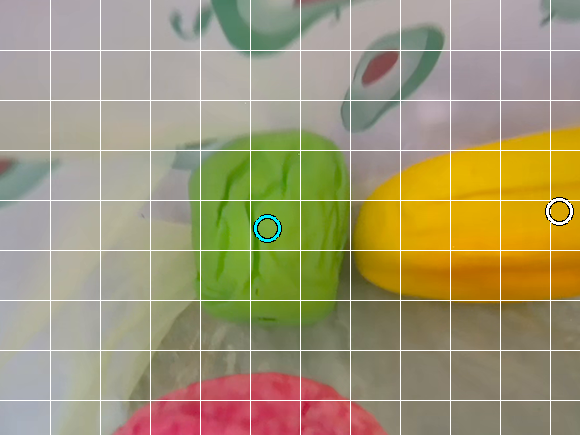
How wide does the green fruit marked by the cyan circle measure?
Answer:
65mm
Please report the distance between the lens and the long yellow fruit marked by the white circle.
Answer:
145mm
